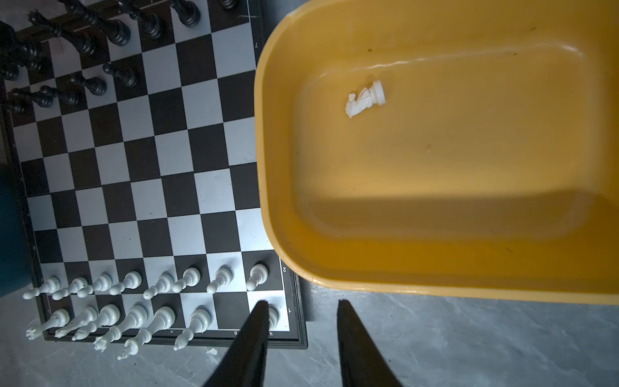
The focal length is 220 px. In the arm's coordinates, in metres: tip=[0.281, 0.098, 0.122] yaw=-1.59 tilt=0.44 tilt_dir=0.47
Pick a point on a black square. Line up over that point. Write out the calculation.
Black square: at (220, 229)
Where the gripper would land: (317, 260)
Gap right in the picture: about -0.094 m
Gap up in the picture: about 0.006 m
Picture right, in the arm's axes = (cos(yaw), sin(yaw)) = (cos(-1.59), sin(-1.59)) = (-0.019, -1.000)
Picture up, in the arm's axes = (-sin(yaw), cos(yaw)) = (1.000, -0.019)
Move = gap right * picture right + gap up * picture up = -0.094 * (-0.019, -1.000) + 0.006 * (1.000, -0.019) = (0.008, 0.094) m
Target = tip + move = (0.281, 0.098) + (0.008, 0.094) = (0.289, 0.192) m
Distance to move = sqrt(0.008^2 + 0.094^2) = 0.094 m
Lined up before the move (within 0.02 m)? 0.094 >= 0.02, so no
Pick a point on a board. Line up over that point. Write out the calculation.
Board: at (134, 165)
Where the gripper would land: (317, 260)
Gap right in the picture: about -0.183 m
Gap up in the picture: about 0.060 m
Picture right, in the arm's axes = (cos(yaw), sin(yaw)) = (cos(-1.59), sin(-1.59)) = (-0.019, -1.000)
Picture up, in the arm's axes = (-sin(yaw), cos(yaw)) = (1.000, -0.019)
Move = gap right * picture right + gap up * picture up = -0.183 * (-0.019, -1.000) + 0.060 * (1.000, -0.019) = (0.063, 0.182) m
Target = tip + move = (0.281, 0.098) + (0.063, 0.182) = (0.344, 0.280) m
Distance to move = sqrt(0.063^2 + 0.182^2) = 0.193 m
Lined up before the move (within 0.02 m)? 0.193 >= 0.02, so no
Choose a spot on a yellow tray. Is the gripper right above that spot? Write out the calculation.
Yellow tray: at (454, 192)
Where the gripper would land: (317, 260)
Gap right in the picture: about 0.104 m
Gap up in the picture: about 0.039 m
Picture right, in the arm's axes = (cos(yaw), sin(yaw)) = (cos(-1.59), sin(-1.59)) = (-0.019, -1.000)
Picture up, in the arm's axes = (-sin(yaw), cos(yaw)) = (1.000, -0.019)
Move = gap right * picture right + gap up * picture up = 0.104 * (-0.019, -1.000) + 0.039 * (1.000, -0.019) = (0.037, -0.105) m
Target = tip + move = (0.281, 0.098) + (0.037, -0.105) = (0.318, -0.007) m
Distance to move = sqrt(0.037^2 + (-0.105)^2) = 0.111 m
Lined up (within 0.02 m)? 0.111 >= 0.02, so no
